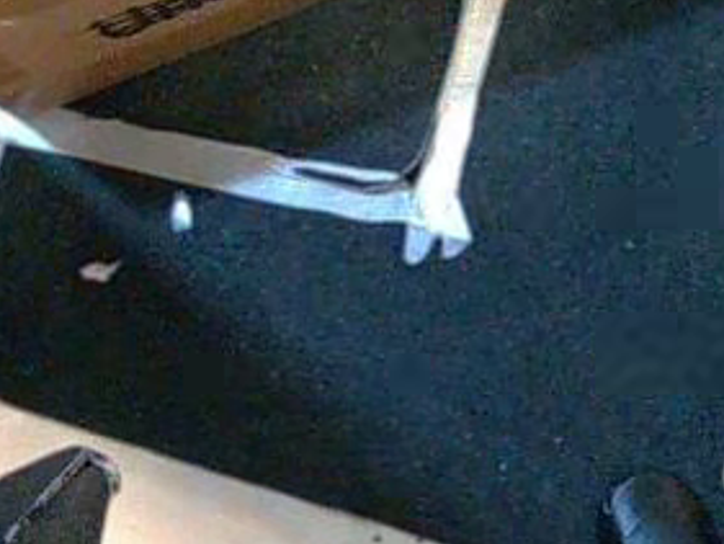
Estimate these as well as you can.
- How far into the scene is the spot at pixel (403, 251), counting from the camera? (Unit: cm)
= 67.3
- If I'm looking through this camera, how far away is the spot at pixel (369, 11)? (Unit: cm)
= 69.1
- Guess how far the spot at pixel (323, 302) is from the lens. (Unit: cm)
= 68.0
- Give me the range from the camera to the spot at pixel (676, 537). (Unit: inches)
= 22.9
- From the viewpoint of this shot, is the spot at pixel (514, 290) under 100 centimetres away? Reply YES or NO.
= YES
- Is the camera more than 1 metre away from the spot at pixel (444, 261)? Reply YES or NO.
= NO
